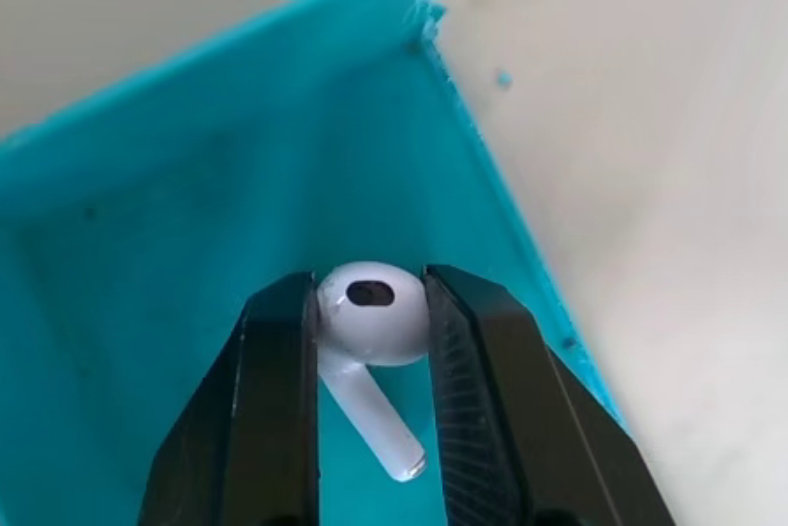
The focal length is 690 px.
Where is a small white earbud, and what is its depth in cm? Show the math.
Location: (372, 302)
Edge pixels: (372, 262), (372, 450)
Apparent span = 450 - 262 = 188 px
Physical span ≈ 2.8 cm
Depth = focal length · physical span / apparent span = 690 · 2.8 / 188 = 10.3 cm
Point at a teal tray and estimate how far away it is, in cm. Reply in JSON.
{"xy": [71, 270], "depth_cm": 10.9}
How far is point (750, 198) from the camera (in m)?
0.12
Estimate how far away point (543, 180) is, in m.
0.11
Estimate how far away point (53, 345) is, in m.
0.10
